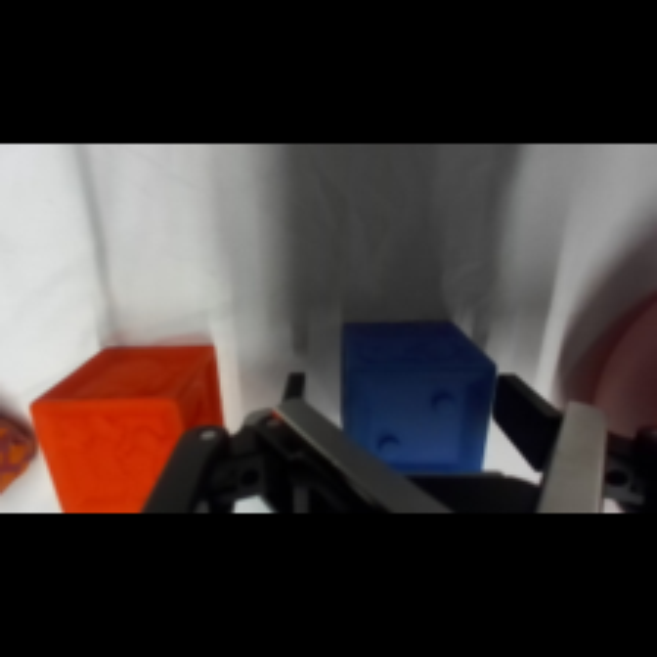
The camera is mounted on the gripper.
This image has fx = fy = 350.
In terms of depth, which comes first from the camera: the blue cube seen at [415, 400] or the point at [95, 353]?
the blue cube seen at [415, 400]
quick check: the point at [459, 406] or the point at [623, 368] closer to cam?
the point at [459, 406]
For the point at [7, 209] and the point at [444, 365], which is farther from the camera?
the point at [7, 209]
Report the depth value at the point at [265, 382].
19 centimeters
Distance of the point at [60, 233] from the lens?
16 centimeters
